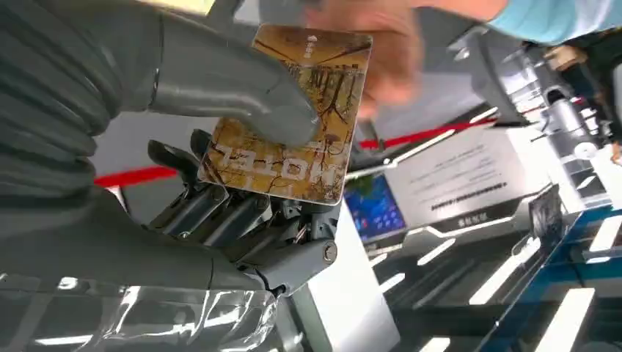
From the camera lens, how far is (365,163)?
4.586ft

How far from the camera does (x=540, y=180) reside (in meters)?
6.310

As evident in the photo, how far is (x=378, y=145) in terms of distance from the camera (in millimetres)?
1870

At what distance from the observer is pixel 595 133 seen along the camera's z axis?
143.9cm

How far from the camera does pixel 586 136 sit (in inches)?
56.91

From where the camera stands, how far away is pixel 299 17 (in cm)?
160.0

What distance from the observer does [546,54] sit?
1566mm

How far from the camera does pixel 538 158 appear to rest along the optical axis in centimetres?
640.1
